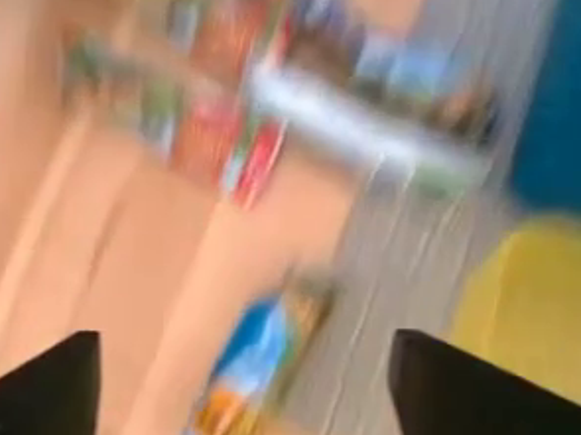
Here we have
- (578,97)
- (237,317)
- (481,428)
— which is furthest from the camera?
(578,97)

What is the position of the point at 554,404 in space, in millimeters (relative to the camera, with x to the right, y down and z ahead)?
(31, 23, 83)

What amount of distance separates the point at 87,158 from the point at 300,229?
0.127 metres

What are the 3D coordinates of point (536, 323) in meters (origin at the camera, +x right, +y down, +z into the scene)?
(0.126, 0.056, 0.360)

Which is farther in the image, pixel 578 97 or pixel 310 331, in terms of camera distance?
pixel 578 97

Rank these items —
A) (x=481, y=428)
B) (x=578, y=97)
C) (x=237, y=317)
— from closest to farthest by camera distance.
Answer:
(x=481, y=428) < (x=237, y=317) < (x=578, y=97)

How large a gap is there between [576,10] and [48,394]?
15.49 inches

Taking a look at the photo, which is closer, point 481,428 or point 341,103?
point 481,428

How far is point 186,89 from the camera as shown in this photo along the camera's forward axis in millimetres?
370

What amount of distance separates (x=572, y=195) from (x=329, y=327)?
130 millimetres

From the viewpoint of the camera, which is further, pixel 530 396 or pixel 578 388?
pixel 578 388

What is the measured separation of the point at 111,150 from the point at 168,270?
77mm

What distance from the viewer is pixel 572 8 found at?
0.396m

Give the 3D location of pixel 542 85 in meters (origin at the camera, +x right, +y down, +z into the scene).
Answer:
(0.133, -0.071, 0.380)

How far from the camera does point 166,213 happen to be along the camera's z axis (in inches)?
13.83

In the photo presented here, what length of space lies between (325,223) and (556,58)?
156 mm

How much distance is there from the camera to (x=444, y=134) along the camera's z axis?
360 mm

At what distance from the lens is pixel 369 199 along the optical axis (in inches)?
14.54

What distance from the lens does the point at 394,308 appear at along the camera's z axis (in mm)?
357

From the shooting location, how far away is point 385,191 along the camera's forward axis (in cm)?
37.1

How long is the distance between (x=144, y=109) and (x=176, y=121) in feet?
0.064

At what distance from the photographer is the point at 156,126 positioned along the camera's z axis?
362 mm

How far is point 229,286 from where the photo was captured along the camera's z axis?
34.7cm
